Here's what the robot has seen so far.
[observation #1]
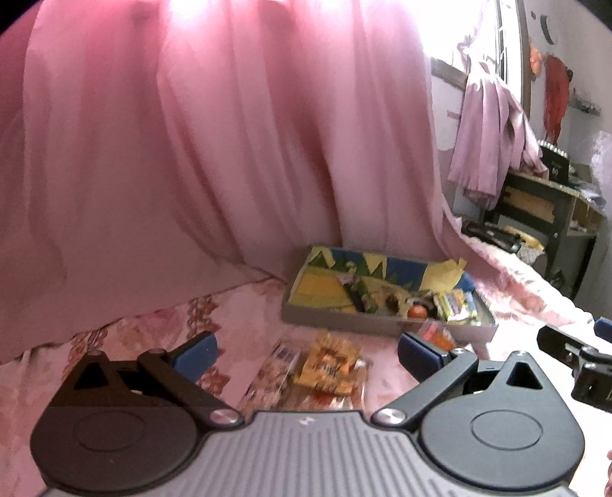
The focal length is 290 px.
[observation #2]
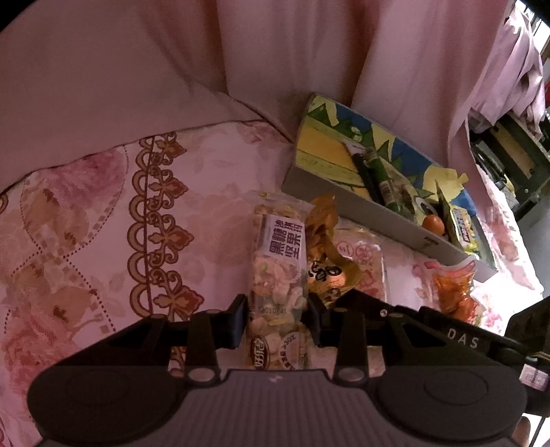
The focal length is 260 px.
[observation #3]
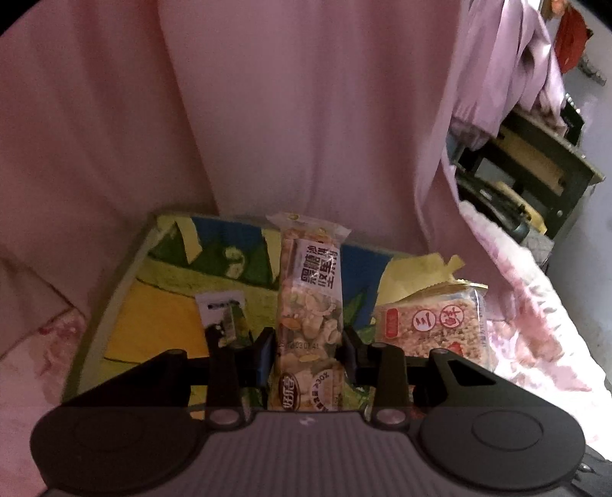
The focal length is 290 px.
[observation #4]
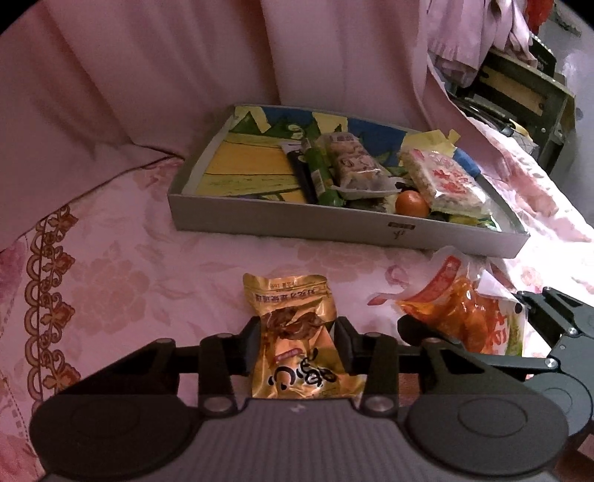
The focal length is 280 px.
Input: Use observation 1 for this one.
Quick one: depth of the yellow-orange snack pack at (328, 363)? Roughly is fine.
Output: About 32 cm
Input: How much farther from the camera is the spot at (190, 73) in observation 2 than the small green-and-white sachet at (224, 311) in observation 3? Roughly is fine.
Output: 5 cm
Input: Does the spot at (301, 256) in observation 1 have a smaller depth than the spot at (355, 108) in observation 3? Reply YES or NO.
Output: NO
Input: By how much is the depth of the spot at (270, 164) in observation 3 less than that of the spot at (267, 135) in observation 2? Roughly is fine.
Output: 5 cm
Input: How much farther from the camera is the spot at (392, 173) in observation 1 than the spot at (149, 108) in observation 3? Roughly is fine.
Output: 40 cm
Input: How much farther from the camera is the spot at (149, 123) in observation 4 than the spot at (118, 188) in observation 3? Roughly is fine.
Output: 6 cm
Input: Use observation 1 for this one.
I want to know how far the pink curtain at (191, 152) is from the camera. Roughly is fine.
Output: About 43 cm
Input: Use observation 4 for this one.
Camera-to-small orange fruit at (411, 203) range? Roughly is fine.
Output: About 24 cm
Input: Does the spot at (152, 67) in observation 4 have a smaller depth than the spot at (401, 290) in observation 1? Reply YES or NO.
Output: YES
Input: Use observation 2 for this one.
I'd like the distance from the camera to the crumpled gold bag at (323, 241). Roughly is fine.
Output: About 18 cm
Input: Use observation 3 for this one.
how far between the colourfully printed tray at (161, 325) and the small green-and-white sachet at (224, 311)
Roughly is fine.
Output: About 6 cm
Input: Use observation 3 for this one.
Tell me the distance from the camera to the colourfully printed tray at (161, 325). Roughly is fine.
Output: About 22 cm
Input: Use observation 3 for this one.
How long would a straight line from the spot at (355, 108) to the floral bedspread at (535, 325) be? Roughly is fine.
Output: About 36 cm
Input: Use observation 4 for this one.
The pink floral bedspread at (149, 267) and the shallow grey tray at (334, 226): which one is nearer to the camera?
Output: The pink floral bedspread
